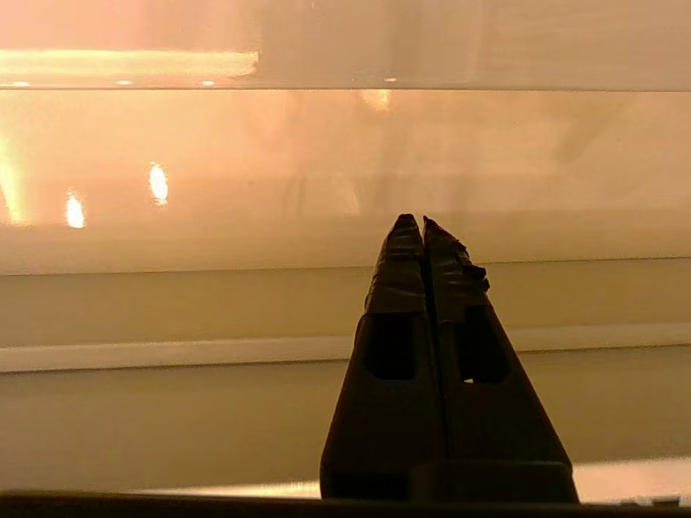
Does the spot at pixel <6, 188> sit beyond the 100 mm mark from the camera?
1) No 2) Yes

2

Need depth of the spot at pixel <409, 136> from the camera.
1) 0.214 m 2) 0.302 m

1

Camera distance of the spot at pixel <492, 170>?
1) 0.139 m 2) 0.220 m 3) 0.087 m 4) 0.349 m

2

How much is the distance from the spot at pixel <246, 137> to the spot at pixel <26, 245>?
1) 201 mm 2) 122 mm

2

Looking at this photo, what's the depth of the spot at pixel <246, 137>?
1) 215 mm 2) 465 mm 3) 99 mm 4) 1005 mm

1

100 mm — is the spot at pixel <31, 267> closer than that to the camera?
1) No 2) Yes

1

